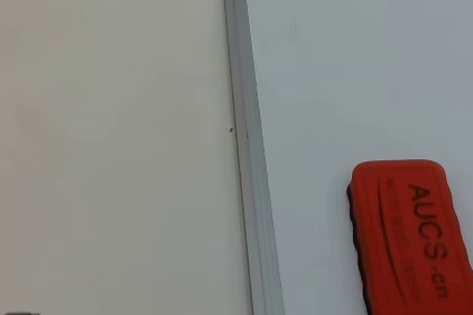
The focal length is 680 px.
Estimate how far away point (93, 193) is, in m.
0.41
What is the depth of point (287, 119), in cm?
45.4
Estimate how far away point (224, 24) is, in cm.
51.3
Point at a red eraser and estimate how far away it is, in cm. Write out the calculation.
Location: (420, 295)
Edge pixels: (359, 262), (464, 241)
Size in pixels = √((464 − 359)² + (262 − 241)²) = 107 px
Actual size ≈ 5.7 cm
Distance from the camera = focal length × actual size ÷ size in pixels = 680 × 5.7 ÷ 107 = 36.2 cm
